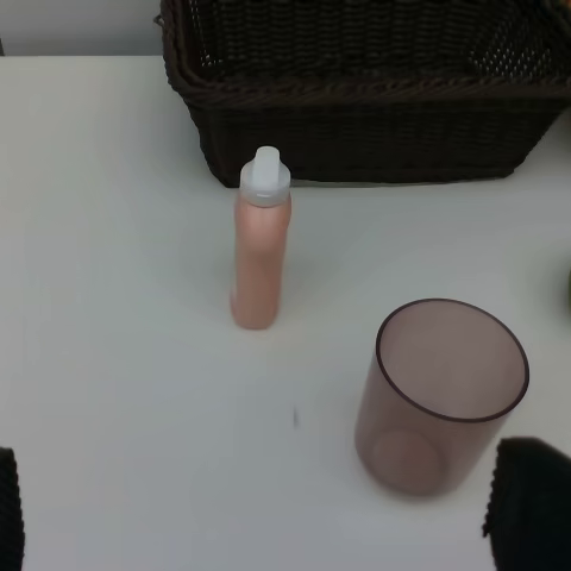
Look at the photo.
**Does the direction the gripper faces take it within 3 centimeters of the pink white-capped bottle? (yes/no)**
No

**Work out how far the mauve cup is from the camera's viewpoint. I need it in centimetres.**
40.1 centimeters

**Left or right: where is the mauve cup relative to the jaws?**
Right

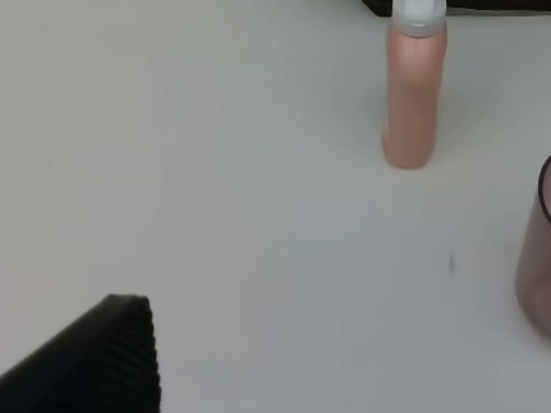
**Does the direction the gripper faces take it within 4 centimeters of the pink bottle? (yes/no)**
No

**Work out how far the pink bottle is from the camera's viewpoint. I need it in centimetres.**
41.4 centimeters

